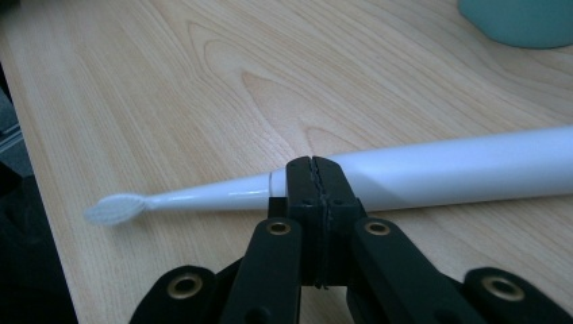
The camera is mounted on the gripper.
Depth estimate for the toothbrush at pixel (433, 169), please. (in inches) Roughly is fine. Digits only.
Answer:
4
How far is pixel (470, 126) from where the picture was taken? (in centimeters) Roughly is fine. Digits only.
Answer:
13
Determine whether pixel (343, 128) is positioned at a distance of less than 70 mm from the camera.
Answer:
No.
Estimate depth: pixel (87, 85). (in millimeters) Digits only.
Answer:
191
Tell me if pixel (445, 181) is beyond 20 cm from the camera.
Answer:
No.
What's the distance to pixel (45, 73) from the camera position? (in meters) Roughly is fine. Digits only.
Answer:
0.20
